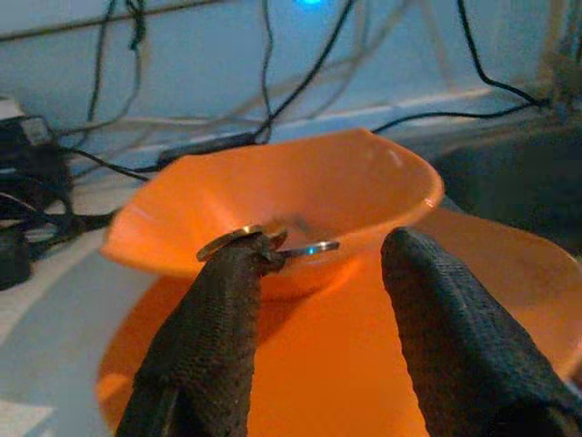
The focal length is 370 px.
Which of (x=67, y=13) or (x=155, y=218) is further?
(x=67, y=13)

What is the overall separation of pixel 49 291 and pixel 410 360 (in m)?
0.300

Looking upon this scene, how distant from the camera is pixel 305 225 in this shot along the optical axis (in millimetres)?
284

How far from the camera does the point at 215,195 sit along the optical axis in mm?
289

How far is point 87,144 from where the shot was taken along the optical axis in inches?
20.27

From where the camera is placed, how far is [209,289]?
73mm

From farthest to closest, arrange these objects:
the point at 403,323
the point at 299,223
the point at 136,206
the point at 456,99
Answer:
the point at 456,99 > the point at 299,223 > the point at 136,206 > the point at 403,323

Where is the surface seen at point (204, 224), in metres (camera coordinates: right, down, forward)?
(-0.067, 0.004, 0.270)

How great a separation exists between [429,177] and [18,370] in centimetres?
25.9

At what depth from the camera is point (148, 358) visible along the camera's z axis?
0.063 metres

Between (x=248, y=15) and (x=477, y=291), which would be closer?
(x=477, y=291)

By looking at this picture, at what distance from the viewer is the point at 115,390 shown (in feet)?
0.523

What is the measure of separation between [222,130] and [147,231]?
1.047 feet

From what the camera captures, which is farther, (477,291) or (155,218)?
(155,218)

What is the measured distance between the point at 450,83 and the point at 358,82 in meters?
0.128

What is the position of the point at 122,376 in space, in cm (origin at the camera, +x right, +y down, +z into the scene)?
(-8.0, 7.3, 16.8)

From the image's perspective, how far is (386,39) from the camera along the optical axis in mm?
482

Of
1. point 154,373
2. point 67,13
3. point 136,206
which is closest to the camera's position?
point 154,373

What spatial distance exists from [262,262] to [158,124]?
472mm

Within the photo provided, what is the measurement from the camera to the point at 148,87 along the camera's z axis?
490 millimetres

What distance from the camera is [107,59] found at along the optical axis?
0.472 metres

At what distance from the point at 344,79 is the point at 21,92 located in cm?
43.8

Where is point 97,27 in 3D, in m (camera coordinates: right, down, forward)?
(-0.247, -0.238, 0.454)
